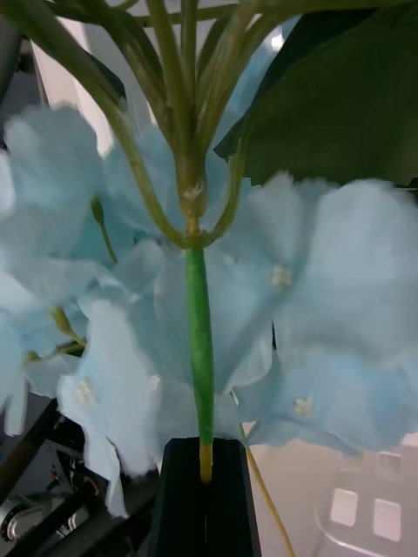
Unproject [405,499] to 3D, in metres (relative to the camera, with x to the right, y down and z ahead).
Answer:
(0.128, 0.144, 0.219)

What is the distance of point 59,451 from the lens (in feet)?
6.664

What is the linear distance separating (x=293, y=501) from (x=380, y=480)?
0.062 m

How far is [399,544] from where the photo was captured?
198 millimetres

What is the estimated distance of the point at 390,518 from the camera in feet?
0.692

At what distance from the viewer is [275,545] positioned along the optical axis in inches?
8.58

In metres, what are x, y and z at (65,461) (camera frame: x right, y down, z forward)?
(-0.846, 1.098, 2.025)

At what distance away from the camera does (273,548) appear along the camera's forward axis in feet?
0.712

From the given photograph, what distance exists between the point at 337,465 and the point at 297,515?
49 mm

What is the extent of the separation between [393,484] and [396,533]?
0.108 ft

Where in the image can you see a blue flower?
[261,287]

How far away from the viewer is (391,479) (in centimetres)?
23.3

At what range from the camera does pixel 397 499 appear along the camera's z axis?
0.220 m

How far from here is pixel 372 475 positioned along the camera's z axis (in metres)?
0.239
